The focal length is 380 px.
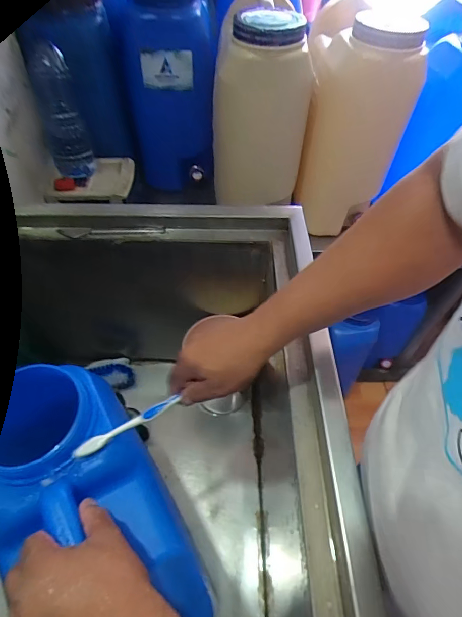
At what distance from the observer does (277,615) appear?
0.62m

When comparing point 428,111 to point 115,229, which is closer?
point 115,229

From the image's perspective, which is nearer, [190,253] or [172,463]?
[190,253]

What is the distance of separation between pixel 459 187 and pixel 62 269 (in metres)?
0.73

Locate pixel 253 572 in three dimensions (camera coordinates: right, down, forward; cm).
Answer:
(3.9, 45.8, 66.5)

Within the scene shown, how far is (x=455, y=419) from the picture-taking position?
0.25 m

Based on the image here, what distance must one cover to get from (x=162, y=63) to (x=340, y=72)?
34.3 cm

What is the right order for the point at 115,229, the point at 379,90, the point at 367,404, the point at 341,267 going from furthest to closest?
1. the point at 367,404
2. the point at 379,90
3. the point at 115,229
4. the point at 341,267

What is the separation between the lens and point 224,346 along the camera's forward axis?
38.2cm

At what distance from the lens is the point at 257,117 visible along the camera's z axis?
0.70m

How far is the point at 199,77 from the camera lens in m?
0.78

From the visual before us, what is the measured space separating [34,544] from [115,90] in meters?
0.81

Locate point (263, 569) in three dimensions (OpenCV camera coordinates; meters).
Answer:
(0.055, 0.446, 0.655)

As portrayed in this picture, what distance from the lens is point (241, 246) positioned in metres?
0.60

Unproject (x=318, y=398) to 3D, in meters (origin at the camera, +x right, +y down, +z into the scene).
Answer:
(0.100, 0.103, 0.439)

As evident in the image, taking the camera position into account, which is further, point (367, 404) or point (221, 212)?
point (367, 404)

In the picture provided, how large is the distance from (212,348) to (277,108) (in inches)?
20.51

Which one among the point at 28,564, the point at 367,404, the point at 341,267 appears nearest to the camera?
the point at 28,564

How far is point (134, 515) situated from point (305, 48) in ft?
2.33

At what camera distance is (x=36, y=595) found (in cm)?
26.6

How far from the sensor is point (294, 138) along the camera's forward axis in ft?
2.54

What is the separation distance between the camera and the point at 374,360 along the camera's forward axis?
1326mm
